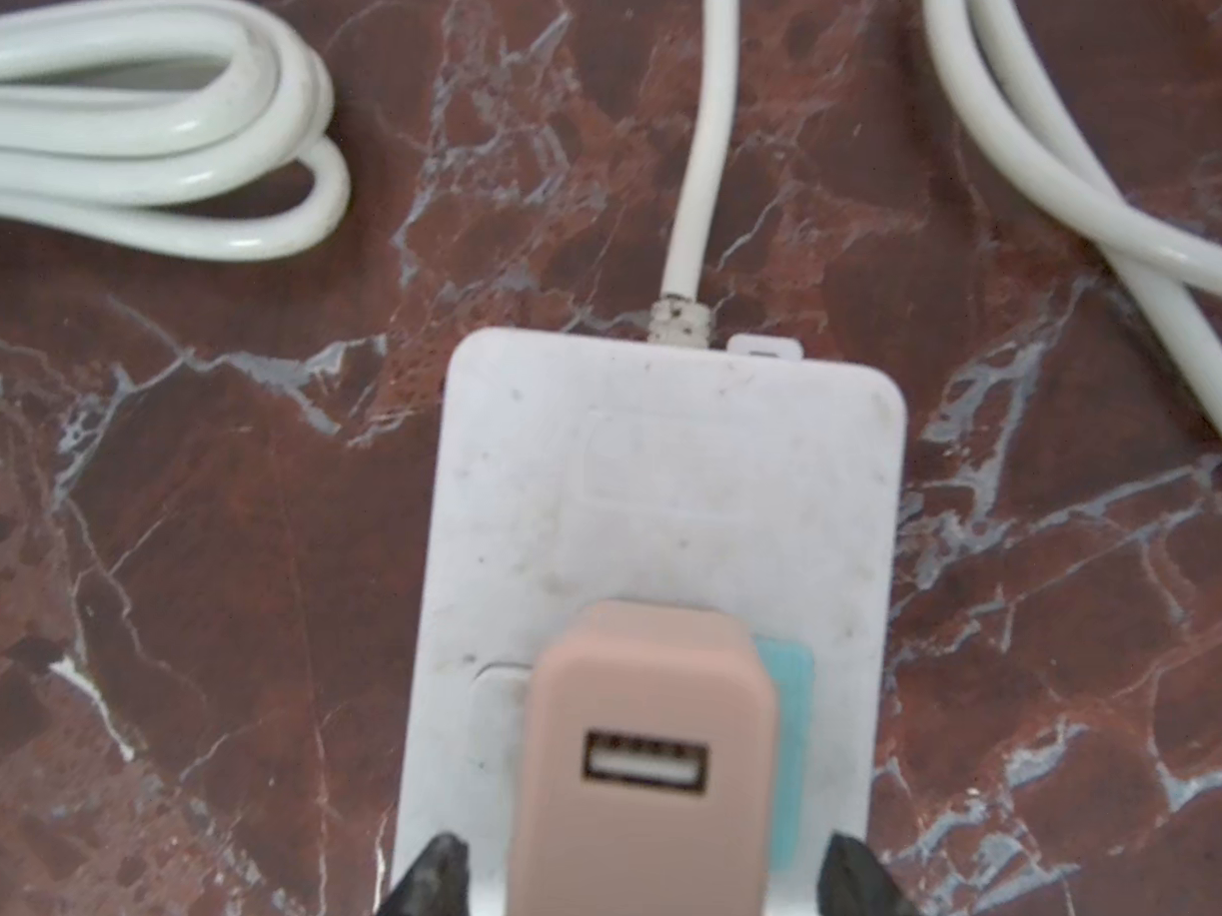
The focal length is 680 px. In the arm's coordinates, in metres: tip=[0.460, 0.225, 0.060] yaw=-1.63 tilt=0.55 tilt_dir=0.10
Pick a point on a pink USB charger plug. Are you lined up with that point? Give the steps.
Pink USB charger plug: pixel (636, 813)
Where the gripper would land: (626, 868)
Error right in the image ≈ 0.004 m
Error up in the image ≈ 0.018 m
Image right, in the arm's axes = (cos(yaw), sin(yaw)) = (cos(-1.63), sin(-1.63)) = (-0.059, -0.998)
Image up, in the arm's axes = (-sin(yaw), cos(yaw)) = (0.998, -0.059)
Move = error right × image right + error up × image up = 0.004 × (-0.059, -0.998) + 0.018 × (0.998, -0.059) = (0.018, -0.005) m
New position = tip + move = (0.460, 0.225) + (0.018, -0.005) = (0.478, 0.220) m
Length of the move = √(0.018² + (-0.005)²) = 0.019 m
Lined up (within 0.02 m)? 0.019 < 0.02, so yes
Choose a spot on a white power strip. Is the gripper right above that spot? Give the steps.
White power strip: pixel (666, 480)
Where the gripper would land: (626, 868)
Error right in the image ≈ 0.005 m
Error up in the image ≈ 0.052 m
Image right, in the arm's axes = (cos(yaw), sin(yaw)) = (cos(-1.63), sin(-1.63)) = (-0.059, -0.998)
Image up, in the arm's axes = (-sin(yaw), cos(yaw)) = (0.998, -0.059)
Move = error right × image right + error up × image up = 0.005 × (-0.059, -0.998) + 0.052 × (0.998, -0.059) = (0.052, -0.008) m
New position = tip + move = (0.460, 0.225) + (0.052, -0.008) = (0.512, 0.217) m
Length of the move = √(0.052² + (-0.008)²) = 0.053 m
Lined up (within 0.02 m)? 0.053 ≥ 0.02, so no
